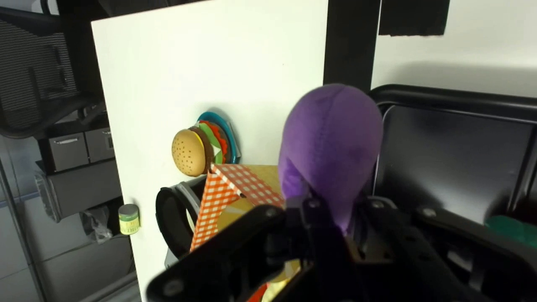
Someone named the side of the purple plush toy that the toy burger is on and got it wrong. Which side did they name, right or left?

right

If the image were spun a whole turn in its own plane, would the toy burger lie to the left or right of the purple plush toy?

left

Under the rule 'ignore the purple plush toy unless it is the nearer of it and the toy burger to the lens', is the purple plush toy ignored?

no

If the two objects were actually the same size, which would look smaller in the image, the toy burger or the purple plush toy?

the toy burger

